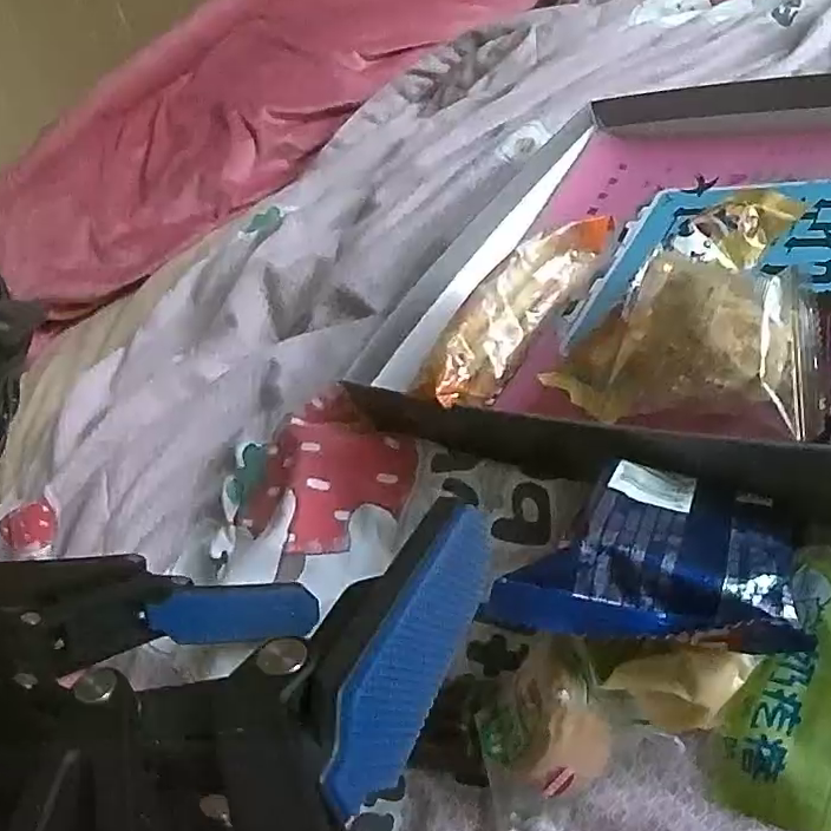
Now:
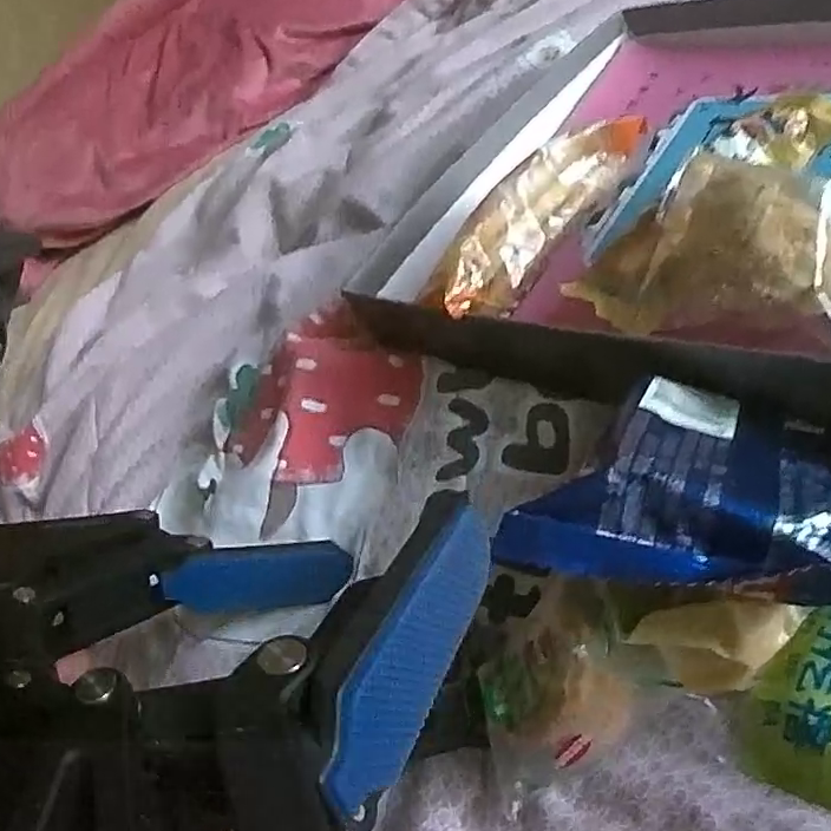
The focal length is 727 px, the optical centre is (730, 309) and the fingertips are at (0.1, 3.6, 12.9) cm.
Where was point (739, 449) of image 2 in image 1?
[695, 521]
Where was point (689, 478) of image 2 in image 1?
[649, 549]
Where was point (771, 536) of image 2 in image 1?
[720, 596]
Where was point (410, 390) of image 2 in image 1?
[406, 470]
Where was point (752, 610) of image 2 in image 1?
[708, 660]
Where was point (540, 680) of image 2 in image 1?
[529, 723]
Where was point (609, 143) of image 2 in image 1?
[580, 241]
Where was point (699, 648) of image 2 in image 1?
[665, 693]
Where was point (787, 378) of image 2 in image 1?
[736, 459]
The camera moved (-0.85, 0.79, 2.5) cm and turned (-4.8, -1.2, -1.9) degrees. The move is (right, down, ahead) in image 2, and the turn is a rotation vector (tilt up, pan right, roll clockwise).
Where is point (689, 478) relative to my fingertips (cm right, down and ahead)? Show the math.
Match in image 1: (649, 549)
Lens distortion: too large to triangulate
Depth by eye ≈ 13.3 cm
Right of the camera = (x − centre x) × depth ÷ focal length = (689 − 730) × 13.3 ÷ 727 = -0.8 cm
Down from the camera = (y − centre y) × depth ÷ focal length = (478 − 309) × 13.3 ÷ 727 = 3.1 cm
Offset = (right, down, depth) − fingertips = (-0.8, 3.1, 13.3) − (0.1, 3.6, 12.9) = (-0.9, -0.5, 0.4) cm
Between the fingers? yes
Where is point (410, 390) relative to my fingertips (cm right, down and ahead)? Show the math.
Match in image 1: (406, 470)
Lens distortion: too large to triangulate
Depth by eye ≈ 22.1 cm
Right of the camera ≈ -10.5 cm
Down from the camera ≈ 2.6 cm
Offset = (right, down, depth) − fingertips = (-10.5, 2.6, 22.1) − (0.1, 3.6, 12.9) = (-10.6, -1.0, 9.2) cm
Between the fingers? no
